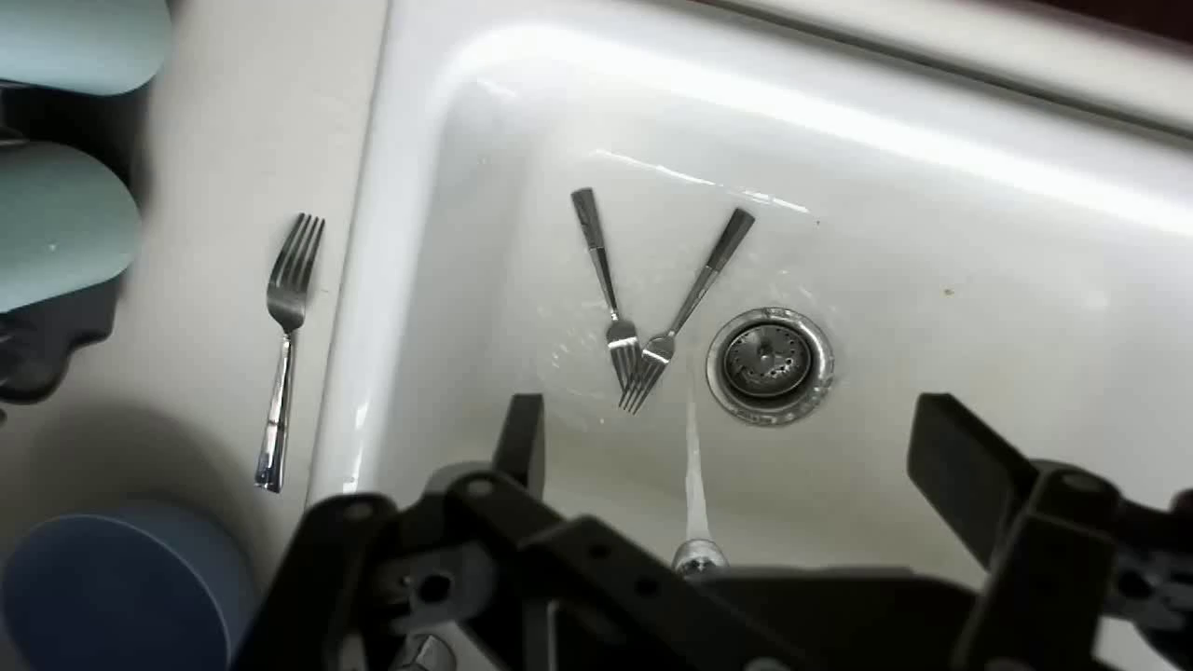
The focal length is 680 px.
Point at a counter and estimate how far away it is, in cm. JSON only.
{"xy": [234, 112], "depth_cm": 42.5}
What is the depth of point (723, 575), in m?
0.104
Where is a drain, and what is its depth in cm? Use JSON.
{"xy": [769, 358], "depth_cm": 59.9}
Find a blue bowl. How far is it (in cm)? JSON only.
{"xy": [116, 597], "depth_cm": 53.2}
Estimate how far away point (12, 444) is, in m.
0.513
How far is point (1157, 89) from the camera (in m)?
0.371
